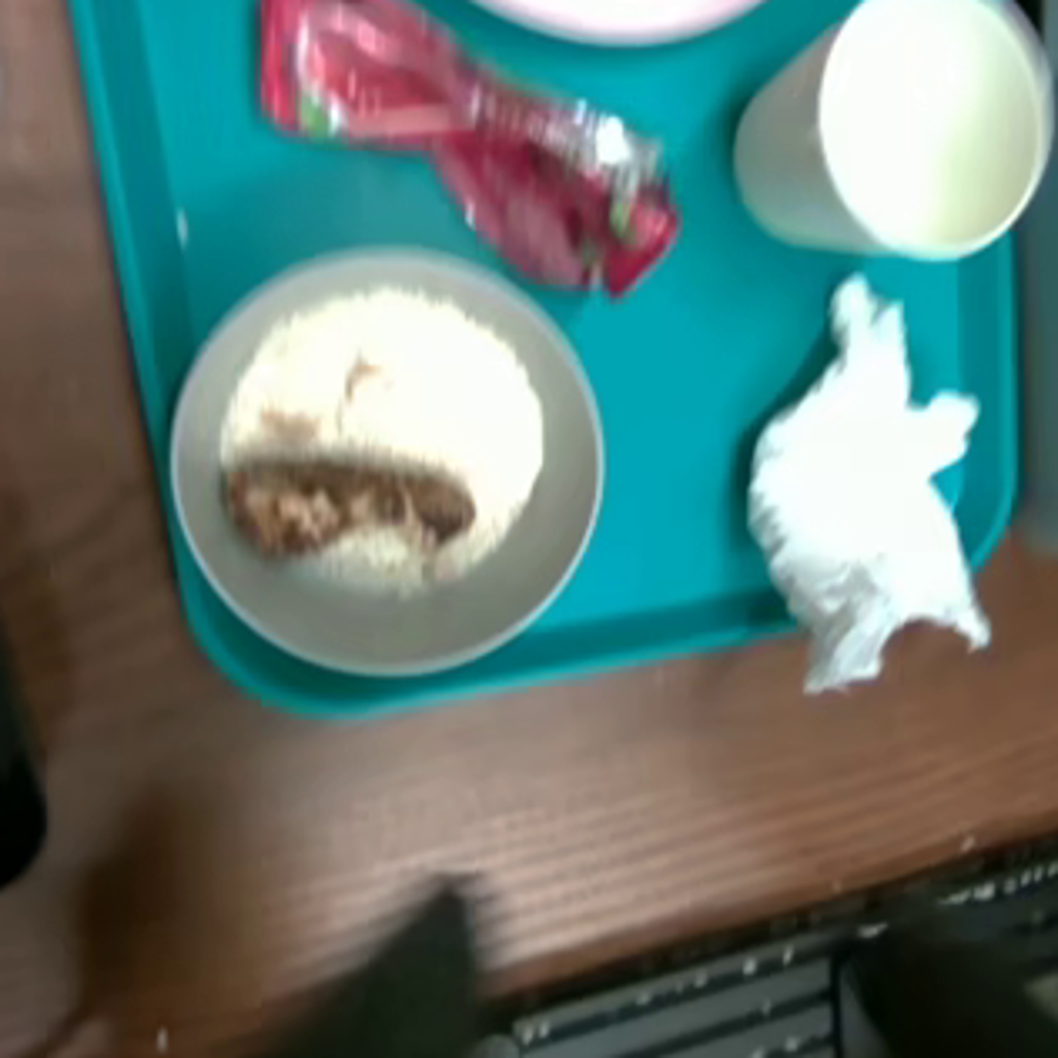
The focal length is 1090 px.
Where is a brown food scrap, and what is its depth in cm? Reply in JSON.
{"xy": [299, 500], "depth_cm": 31.8}
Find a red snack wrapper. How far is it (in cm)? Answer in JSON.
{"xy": [366, 75], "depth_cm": 31.5}
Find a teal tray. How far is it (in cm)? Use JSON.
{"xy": [239, 202], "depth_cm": 32.3}
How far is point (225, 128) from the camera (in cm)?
31.8
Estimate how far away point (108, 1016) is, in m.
0.35
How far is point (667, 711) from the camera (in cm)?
40.7
